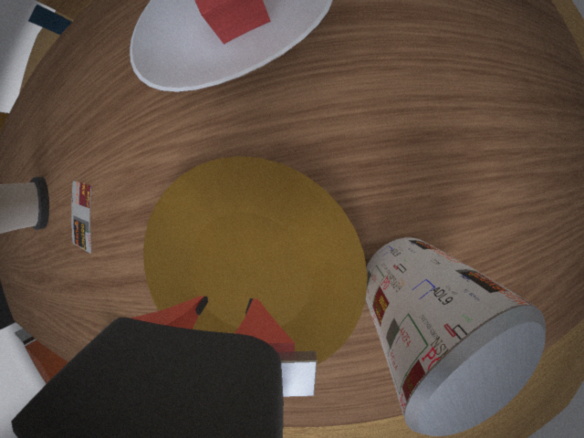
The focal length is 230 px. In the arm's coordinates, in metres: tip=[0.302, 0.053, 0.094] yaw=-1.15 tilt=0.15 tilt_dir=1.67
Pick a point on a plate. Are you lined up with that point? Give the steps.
Plate: pixel (257, 252)
Where the gripper would land: (251, 273)
Offset right in the image ≈ 0.006 m
Offset up in the image ≈ 0.017 m
Image right, in the arm's axes = (cos(yaw), sin(yaw)) = (cos(-1.15), sin(-1.15)) = (0.408, -0.913)
Image up, in the arm's axes = (-sin(yaw), cos(yaw)) = (0.913, 0.408)
Move = offset right · image right + offset up · image up = 0.006 · (0.408, -0.913) + 0.017 · (0.913, 0.408) = (0.018, 0.001) m
New position = tip + move = (0.302, 0.053) + (0.018, 0.001) = (0.320, 0.054) m
Distance to move = √(0.018² + 0.001²) = 0.018 m
Lined up (within 0.02 m)? 0.018 < 0.02, so yes
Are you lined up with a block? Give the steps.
Block: pixel (233, 16)
Where the gripper would land: (251, 273)
Offset right in the image ≈ -0.008 m
Offset up in the image ≈ 0.204 m
Image right, in the arm's axes = (cos(yaw), sin(yaw)) = (cos(-1.15), sin(-1.15)) = (0.408, -0.913)
Image up, in the arm's axes = (-sin(yaw), cos(yaw)) = (0.913, 0.408)
Move = offset right · image right + offset up · image up = -0.008 · (0.408, -0.913) + 0.204 · (0.913, 0.408) = (0.183, 0.091) m
New position = tip + move = (0.302, 0.053) + (0.183, 0.091) = (0.485, 0.144) m
Distance to move = √(0.183² + 0.091²) = 0.204 m
Lined up (within 0.02 m)? 0.204 ≥ 0.02, so no
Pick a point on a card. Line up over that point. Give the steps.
Card: pixel (81, 215)
Where the gripper would land: (251, 273)
Offset right in the image ≈ -0.237 m
Offset up in the image ≈ 0.046 m
Image right, in the arm's axes = (cos(yaw), sin(yaw)) = (cos(-1.15), sin(-1.15)) = (0.408, -0.913)
Image up, in the arm's axes = (-sin(yaw), cos(yaw)) = (0.913, 0.408)
Move = offset right · image right + offset up · image up = -0.237 · (0.408, -0.913) + 0.046 · (0.913, 0.408) = (-0.055, 0.235) m
New position = tip + move = (0.302, 0.053) + (-0.055, 0.235) = (0.247, 0.288) m
Distance to move = √((-0.055)² + 0.235²) = 0.241 m
Lined up before the move (within 0.02 m)? 0.241 ≥ 0.02, so no
